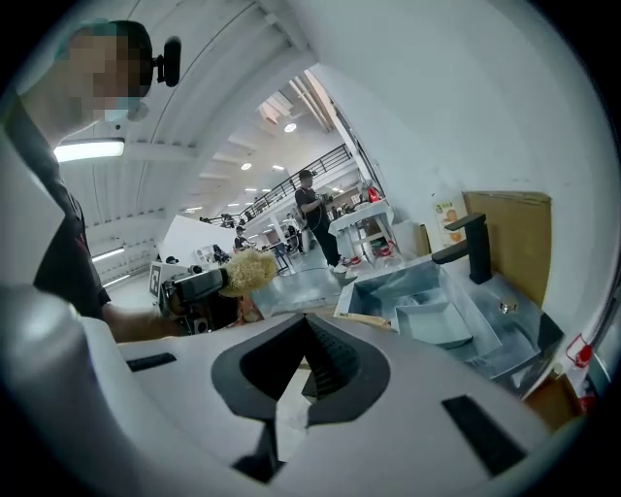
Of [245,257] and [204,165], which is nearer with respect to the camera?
[245,257]

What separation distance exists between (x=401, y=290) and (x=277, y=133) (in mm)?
6736

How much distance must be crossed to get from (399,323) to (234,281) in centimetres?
45.4

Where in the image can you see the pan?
(440,319)

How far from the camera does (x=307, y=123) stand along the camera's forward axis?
4919 mm

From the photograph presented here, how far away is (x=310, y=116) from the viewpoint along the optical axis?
469.4cm

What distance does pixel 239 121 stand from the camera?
4.484 ft

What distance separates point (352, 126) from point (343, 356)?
253.8cm

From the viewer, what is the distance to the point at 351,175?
5.69m

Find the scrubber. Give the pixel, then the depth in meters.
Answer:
(246, 270), 0.163 meters

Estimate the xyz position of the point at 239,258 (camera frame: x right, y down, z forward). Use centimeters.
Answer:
(-8.5, 1.9, 16.9)

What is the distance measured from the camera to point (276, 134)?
16.843ft

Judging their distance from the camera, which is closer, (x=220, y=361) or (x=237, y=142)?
(x=220, y=361)

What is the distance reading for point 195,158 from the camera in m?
1.63

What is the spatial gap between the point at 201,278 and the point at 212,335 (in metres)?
0.13

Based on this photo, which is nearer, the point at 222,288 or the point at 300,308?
the point at 222,288

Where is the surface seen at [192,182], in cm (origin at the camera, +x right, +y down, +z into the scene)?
(-189.8, -99.2, 192.9)

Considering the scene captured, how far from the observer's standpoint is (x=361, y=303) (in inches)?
22.57

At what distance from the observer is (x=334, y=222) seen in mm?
1537
